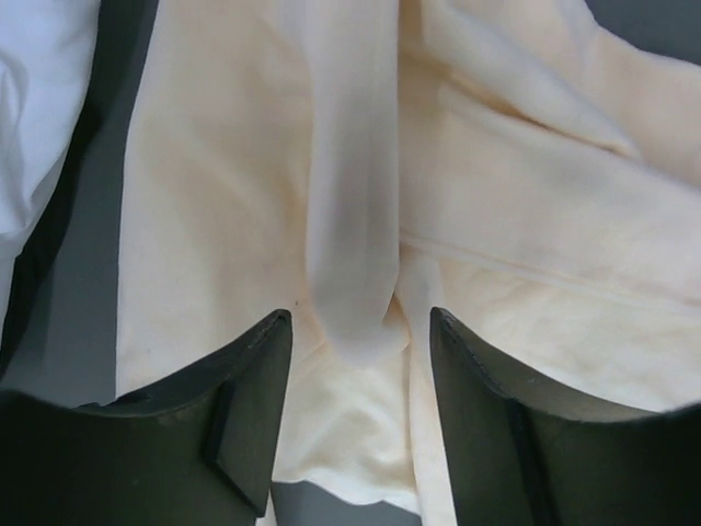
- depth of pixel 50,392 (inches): 8.6
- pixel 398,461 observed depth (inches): 8.4
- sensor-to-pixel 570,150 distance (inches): 6.5
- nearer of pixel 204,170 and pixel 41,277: pixel 204,170
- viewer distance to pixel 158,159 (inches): 5.7
